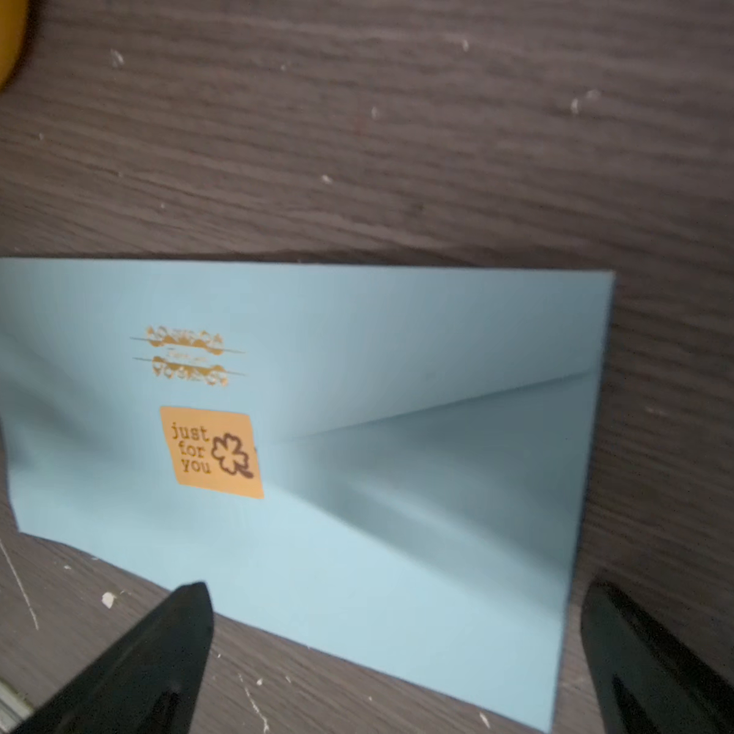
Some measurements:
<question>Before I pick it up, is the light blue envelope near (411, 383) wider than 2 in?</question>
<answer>yes</answer>
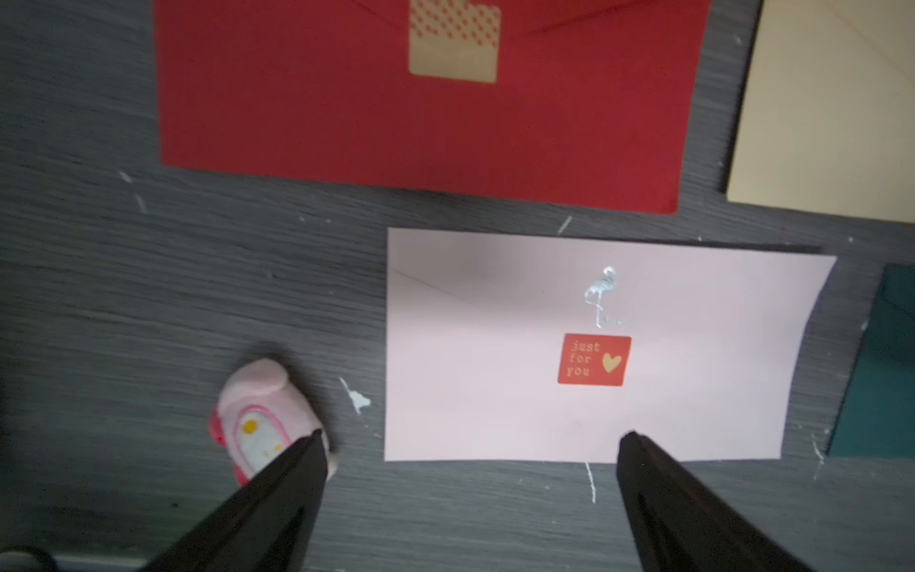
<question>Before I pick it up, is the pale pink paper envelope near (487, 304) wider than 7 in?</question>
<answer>no</answer>
